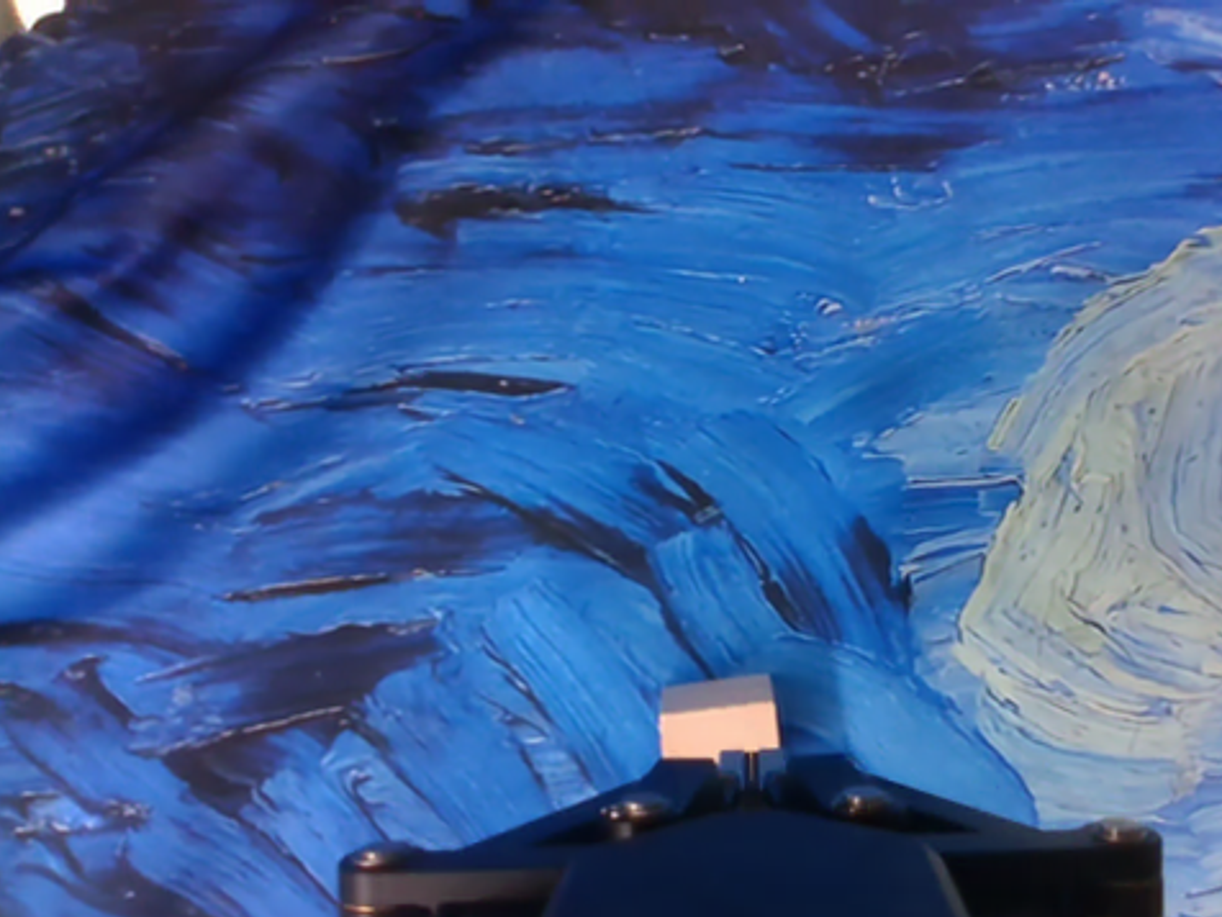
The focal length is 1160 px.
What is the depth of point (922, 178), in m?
0.32
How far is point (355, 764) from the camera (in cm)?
32.0
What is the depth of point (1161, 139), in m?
0.32
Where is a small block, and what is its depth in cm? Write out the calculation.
Location: (717, 710)
Edges: (662, 727), (776, 711)
Span in pixels = √((776 − 662)² + (727 − 711)²) = 115 px
Actual span ≈ 2.9 cm
Depth = focal length × actual span / span in pixels = 1160 × 2.9 / 115 = 29.3 cm
